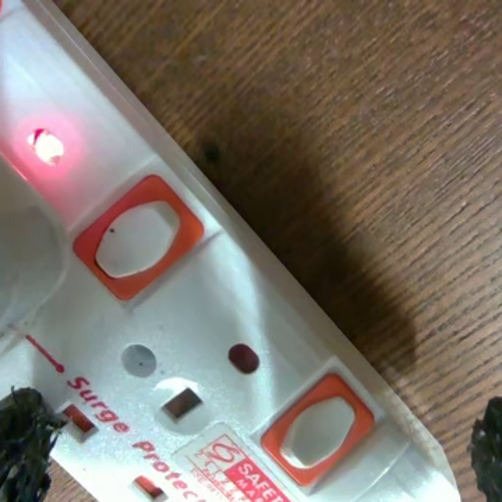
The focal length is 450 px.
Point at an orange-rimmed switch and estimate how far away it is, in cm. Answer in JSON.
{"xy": [325, 424], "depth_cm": 9.4}
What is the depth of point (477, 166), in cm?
10.0
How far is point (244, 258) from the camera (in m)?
0.09
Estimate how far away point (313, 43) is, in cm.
9.6
